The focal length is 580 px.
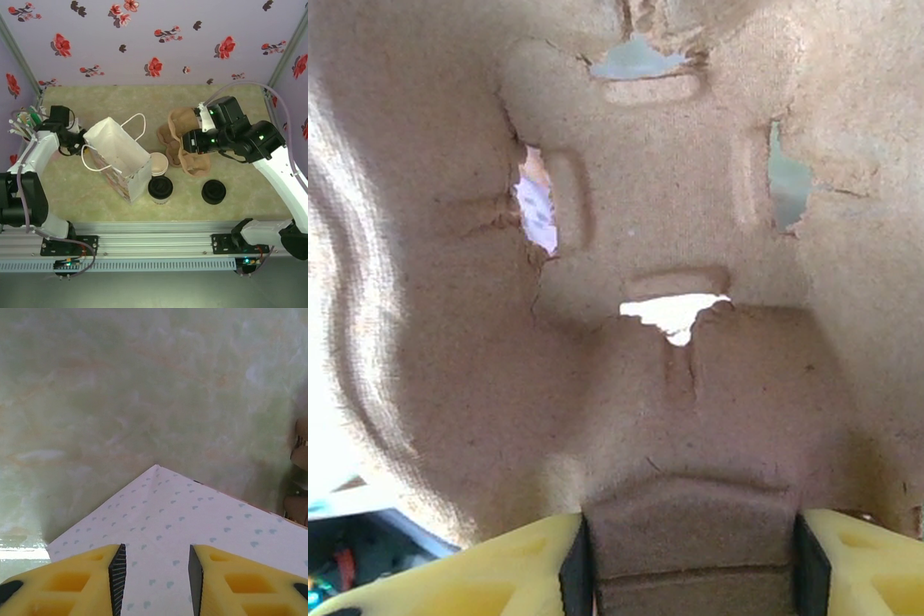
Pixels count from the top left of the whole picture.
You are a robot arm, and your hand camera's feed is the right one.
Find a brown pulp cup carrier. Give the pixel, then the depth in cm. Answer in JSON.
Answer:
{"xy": [679, 208], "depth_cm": 10.2}

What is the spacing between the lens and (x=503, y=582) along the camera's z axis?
0.234 ft

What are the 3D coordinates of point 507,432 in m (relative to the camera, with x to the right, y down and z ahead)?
(-0.017, 0.020, 0.093)

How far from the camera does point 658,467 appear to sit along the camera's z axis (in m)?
0.08

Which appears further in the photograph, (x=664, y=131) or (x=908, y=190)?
(x=664, y=131)

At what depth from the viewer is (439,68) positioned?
0.282 feet

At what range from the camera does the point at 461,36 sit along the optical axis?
8.6 centimetres

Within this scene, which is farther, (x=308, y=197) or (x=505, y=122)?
(x=505, y=122)

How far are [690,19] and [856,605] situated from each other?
0.08 meters

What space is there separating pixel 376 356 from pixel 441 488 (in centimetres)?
2.1

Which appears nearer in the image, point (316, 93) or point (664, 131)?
point (316, 93)

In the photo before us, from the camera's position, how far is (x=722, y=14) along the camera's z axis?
0.274 feet

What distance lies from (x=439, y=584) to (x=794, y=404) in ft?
0.18

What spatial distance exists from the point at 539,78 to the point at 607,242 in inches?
1.16

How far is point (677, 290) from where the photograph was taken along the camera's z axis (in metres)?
0.11

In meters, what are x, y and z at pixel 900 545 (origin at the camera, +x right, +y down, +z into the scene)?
(0.037, 0.031, 0.071)

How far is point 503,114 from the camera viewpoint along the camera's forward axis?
9.8cm

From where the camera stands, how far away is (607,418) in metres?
0.09
